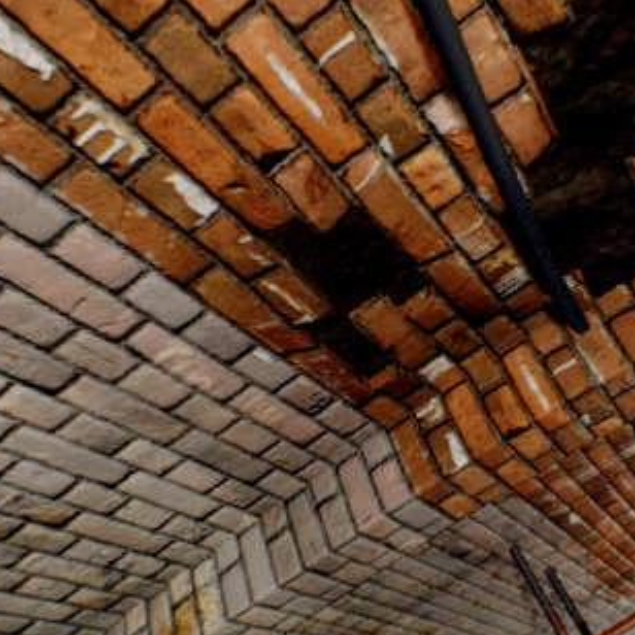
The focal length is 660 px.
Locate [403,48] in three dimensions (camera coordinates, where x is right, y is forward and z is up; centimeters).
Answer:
(14, 107, 44)

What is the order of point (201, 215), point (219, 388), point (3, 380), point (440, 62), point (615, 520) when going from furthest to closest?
point (615, 520)
point (219, 388)
point (3, 380)
point (201, 215)
point (440, 62)

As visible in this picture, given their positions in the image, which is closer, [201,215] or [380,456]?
[201,215]

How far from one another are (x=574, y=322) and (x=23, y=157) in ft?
3.99

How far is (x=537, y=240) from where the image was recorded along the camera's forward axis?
1.34 m

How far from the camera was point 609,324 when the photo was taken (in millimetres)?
1574

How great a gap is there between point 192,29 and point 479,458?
46.1 inches

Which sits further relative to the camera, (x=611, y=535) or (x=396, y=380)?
(x=611, y=535)

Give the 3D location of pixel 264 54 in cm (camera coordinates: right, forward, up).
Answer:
(-8, 104, 40)

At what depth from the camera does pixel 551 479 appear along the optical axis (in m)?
2.32

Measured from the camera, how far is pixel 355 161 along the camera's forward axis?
1202 mm

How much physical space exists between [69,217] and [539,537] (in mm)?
2298

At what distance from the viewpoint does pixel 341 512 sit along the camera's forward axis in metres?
1.78

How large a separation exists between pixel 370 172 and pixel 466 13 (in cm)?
31

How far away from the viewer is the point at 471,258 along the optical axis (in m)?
1.39

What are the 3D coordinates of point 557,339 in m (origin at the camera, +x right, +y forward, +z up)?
(0.62, 1.64, -0.06)

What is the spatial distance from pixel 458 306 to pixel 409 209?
32 centimetres

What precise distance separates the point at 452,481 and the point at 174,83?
1.16 meters

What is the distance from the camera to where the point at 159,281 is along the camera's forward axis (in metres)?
1.28

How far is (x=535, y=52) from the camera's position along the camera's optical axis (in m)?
1.11

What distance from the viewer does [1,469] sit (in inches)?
59.3

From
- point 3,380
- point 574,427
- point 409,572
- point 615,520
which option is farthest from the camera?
point 615,520
